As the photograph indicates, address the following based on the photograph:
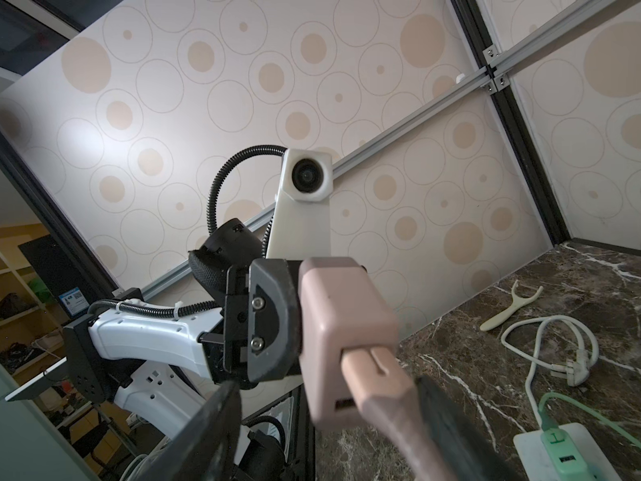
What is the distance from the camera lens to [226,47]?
1.954 ft

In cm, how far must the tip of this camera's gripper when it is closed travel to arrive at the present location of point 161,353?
29.5

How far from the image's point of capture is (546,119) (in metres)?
0.56

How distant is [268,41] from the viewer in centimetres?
59.6

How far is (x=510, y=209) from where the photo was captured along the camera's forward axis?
0.68m

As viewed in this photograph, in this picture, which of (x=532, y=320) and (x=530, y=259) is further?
(x=530, y=259)

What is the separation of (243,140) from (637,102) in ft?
2.33

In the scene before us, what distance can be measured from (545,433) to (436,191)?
1.625 feet

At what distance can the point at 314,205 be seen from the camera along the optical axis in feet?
0.64

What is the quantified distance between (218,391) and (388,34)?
0.73 metres

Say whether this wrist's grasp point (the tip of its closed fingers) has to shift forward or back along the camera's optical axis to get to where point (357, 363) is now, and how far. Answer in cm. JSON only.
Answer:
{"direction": "back", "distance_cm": 2.0}

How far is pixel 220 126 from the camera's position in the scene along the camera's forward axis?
2.047ft

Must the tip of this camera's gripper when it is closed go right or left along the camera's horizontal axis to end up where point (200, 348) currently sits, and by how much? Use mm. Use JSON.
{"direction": "left", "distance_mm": 127}

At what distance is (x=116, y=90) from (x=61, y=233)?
0.33m

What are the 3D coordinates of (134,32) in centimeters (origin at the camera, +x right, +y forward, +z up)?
(-39.8, 58.7, 41.9)

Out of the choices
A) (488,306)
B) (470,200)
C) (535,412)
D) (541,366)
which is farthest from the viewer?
(470,200)

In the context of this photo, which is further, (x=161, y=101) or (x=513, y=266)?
(x=513, y=266)

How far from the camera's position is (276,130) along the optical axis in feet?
2.06

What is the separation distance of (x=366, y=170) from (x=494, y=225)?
0.36 meters

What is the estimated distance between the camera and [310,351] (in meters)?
0.09

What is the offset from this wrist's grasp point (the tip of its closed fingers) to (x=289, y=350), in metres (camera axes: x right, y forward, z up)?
(-0.014, 0.013, 0.009)

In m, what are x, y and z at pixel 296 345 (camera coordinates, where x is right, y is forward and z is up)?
(-0.009, 0.105, -0.038)

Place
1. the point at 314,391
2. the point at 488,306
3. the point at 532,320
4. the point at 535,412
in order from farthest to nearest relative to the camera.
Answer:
the point at 488,306 > the point at 532,320 > the point at 535,412 > the point at 314,391

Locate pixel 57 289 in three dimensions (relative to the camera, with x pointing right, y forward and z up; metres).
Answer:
(-0.729, 0.770, -0.126)

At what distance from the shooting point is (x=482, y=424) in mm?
398

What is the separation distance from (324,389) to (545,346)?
531mm

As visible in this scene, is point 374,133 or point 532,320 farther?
point 374,133
